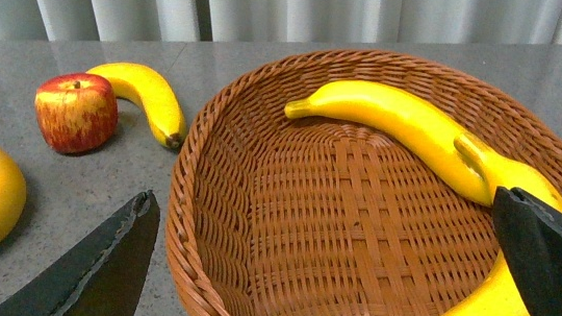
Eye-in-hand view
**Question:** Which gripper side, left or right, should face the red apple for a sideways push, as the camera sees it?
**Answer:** left

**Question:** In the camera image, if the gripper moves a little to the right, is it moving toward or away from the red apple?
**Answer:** away from

